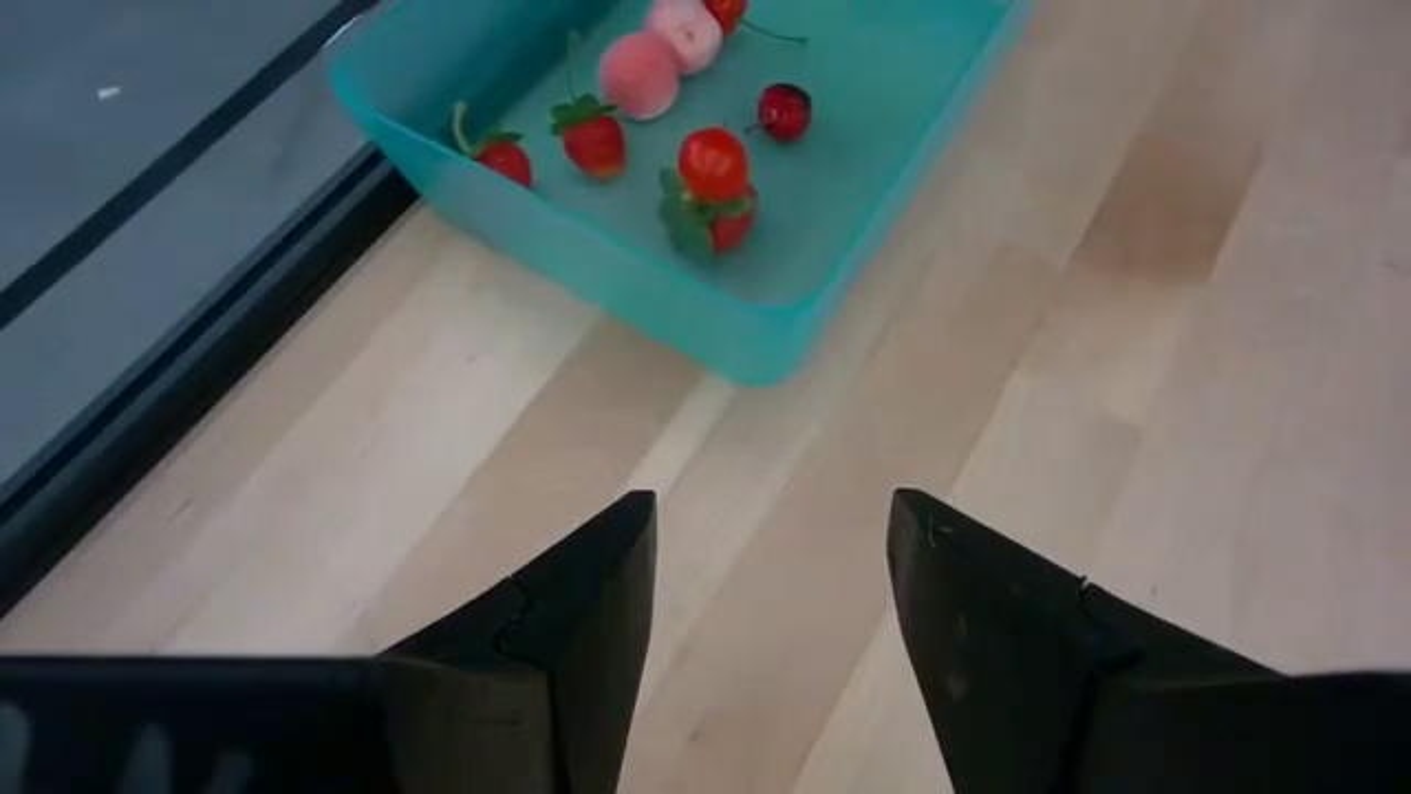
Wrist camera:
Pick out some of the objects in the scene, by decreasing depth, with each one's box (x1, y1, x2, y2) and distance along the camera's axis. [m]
teal plastic tray: [333, 0, 1027, 384], 0.314 m
red cherry: [756, 84, 811, 143], 0.290 m
pink peach: [597, 31, 679, 121], 0.290 m
red strawberry: [551, 95, 626, 181], 0.285 m
red cherry: [474, 141, 531, 187], 0.271 m
red strawberry: [452, 101, 531, 187], 0.270 m
red cherry: [710, 185, 758, 256], 0.262 m
red strawberry: [659, 168, 758, 258], 0.260 m

